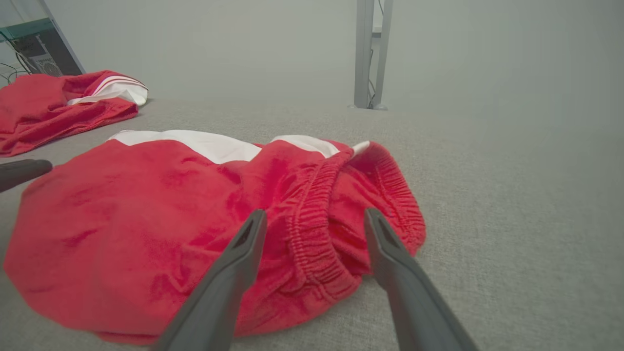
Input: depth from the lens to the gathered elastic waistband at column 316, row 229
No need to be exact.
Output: About 11 centimeters.
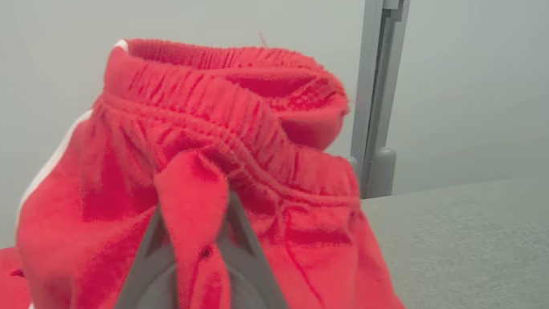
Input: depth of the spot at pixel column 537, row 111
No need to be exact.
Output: About 79 centimeters.
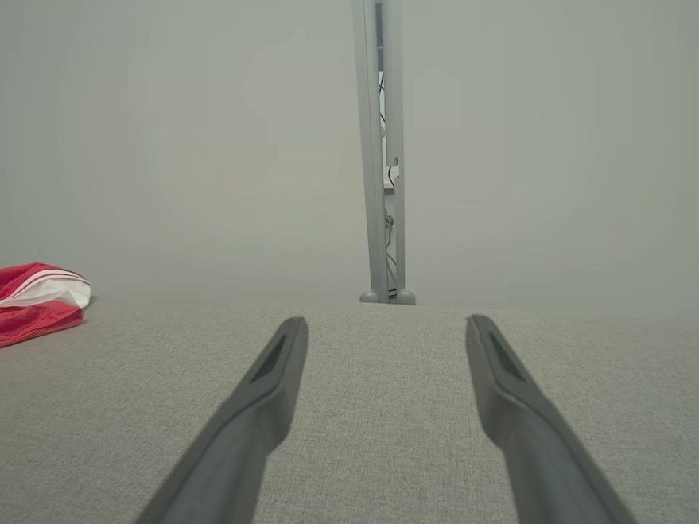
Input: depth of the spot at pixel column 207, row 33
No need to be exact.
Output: About 68 centimeters.
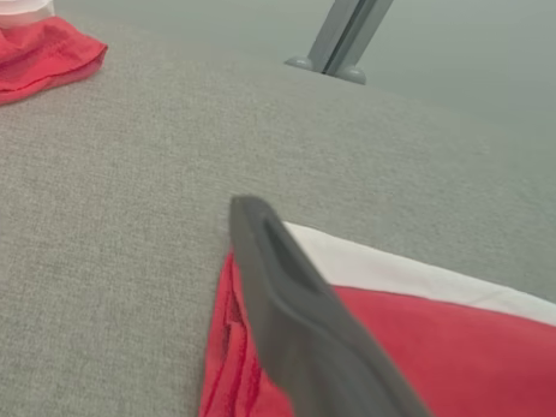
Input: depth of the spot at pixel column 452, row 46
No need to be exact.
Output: About 80 centimeters.
